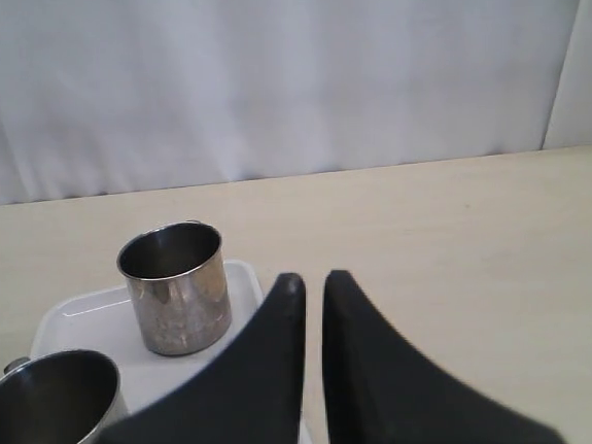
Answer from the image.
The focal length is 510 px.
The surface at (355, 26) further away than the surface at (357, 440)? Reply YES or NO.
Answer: YES
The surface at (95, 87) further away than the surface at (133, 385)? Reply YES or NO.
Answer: YES
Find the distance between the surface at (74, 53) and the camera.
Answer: I'd say 62.1 centimetres.
